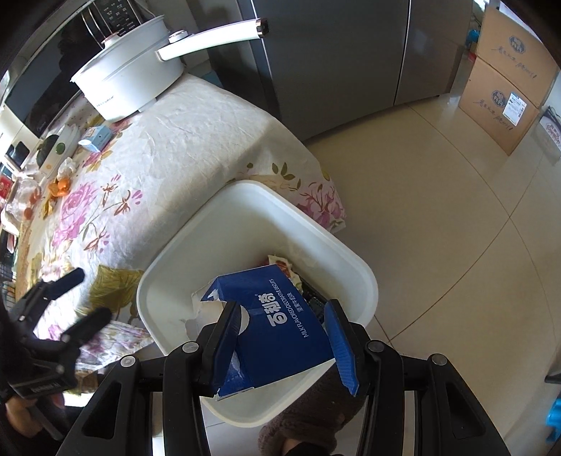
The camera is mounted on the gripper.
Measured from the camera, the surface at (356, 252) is 45.9 cm away.
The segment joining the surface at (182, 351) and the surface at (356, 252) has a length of 44.0 cm.
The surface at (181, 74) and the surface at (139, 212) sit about 37.5 cm from each other.
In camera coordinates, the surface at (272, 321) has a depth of 12.2 cm.
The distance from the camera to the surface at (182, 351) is 6.9 cm.
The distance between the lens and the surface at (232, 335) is 9.4 cm.
